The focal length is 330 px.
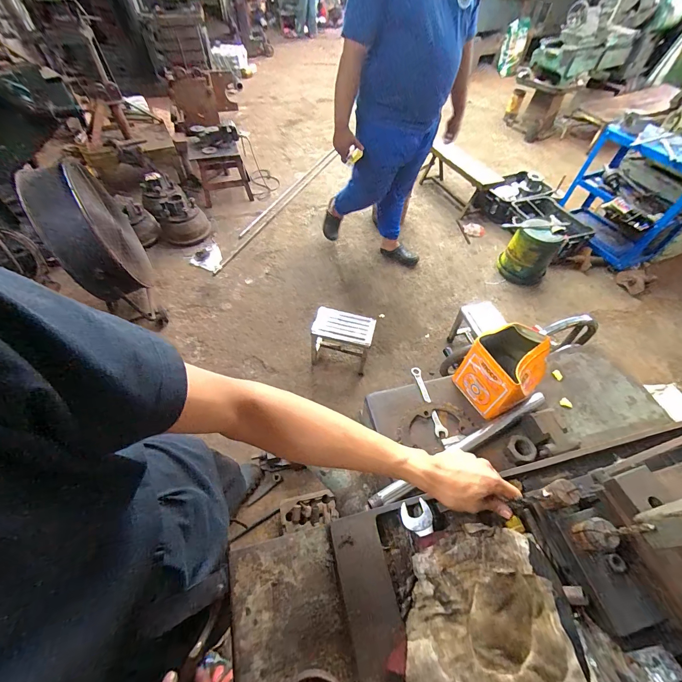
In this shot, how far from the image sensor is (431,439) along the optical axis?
61.9cm

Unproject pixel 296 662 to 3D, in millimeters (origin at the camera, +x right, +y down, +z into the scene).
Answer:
(-52, 375, 381)

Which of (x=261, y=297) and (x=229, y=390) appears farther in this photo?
(x=261, y=297)

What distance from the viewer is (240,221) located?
7.970ft

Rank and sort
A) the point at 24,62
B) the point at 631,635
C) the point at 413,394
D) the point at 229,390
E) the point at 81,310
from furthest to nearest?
the point at 24,62
the point at 413,394
the point at 631,635
the point at 229,390
the point at 81,310

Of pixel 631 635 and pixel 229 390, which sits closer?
pixel 229 390

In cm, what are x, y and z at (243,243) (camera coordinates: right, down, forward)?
(-64.8, -64.4, 216.5)

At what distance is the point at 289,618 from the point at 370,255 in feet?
6.883

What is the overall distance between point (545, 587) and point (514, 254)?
6.667ft

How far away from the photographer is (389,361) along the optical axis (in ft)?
5.706

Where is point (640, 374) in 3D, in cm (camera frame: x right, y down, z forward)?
(163.3, 18.2, 178.7)

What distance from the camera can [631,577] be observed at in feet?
1.310

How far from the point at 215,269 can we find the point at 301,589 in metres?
1.894

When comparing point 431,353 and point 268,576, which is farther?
point 431,353

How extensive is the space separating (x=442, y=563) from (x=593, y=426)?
1.490 ft

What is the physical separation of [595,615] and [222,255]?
220.3 cm

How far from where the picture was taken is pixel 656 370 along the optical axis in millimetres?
1746

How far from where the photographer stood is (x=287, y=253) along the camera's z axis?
222.4cm

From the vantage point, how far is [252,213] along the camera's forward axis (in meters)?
2.367

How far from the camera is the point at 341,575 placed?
1.400 ft

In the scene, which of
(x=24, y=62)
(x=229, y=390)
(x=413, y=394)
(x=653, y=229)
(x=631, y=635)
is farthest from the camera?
(x=653, y=229)

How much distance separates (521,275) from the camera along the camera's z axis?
7.013ft

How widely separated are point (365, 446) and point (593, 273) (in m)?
2.525
